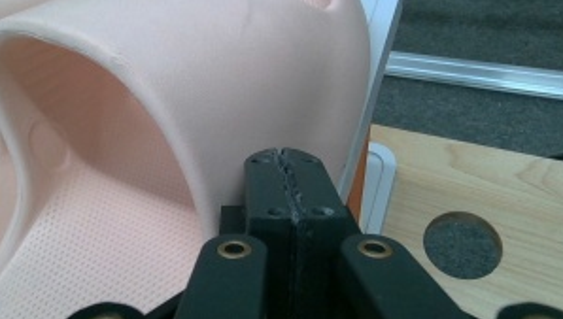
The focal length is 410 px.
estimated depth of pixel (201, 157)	3.8 in
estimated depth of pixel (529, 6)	49.5 in
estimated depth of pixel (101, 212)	6.5 in
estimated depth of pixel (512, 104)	42.7 in
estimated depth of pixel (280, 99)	5.1 in
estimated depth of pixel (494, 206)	12.1 in
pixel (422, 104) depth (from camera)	45.2 in
